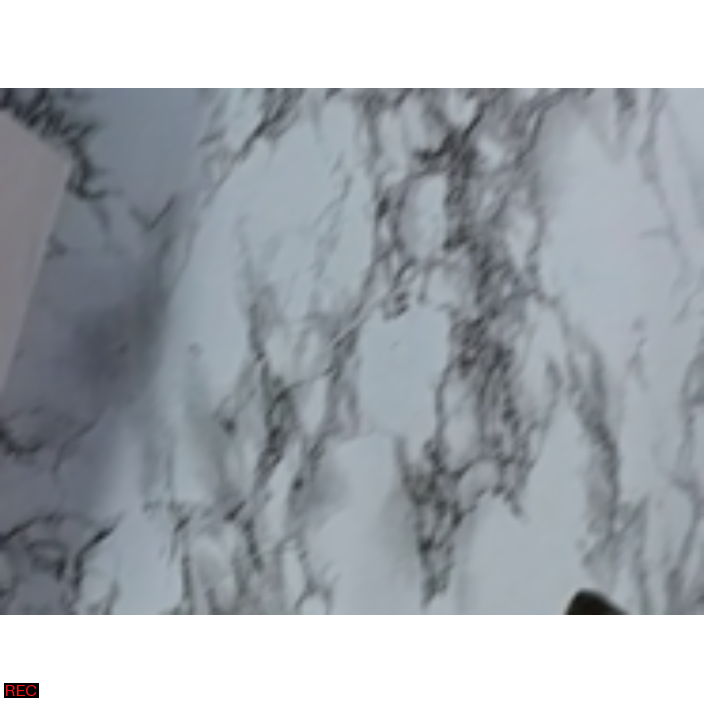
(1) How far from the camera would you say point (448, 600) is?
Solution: About 328 mm from the camera.
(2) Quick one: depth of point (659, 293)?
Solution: About 381 mm.
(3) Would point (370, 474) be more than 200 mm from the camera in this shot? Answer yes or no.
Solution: Yes.
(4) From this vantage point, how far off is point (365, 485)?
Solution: Its depth is about 319 mm.
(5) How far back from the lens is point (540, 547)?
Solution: It's 345 mm away.
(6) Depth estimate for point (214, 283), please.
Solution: Close to 305 mm.
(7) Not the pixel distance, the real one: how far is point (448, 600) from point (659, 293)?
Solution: I'd say 181 mm.
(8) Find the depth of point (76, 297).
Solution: It's about 287 mm away.
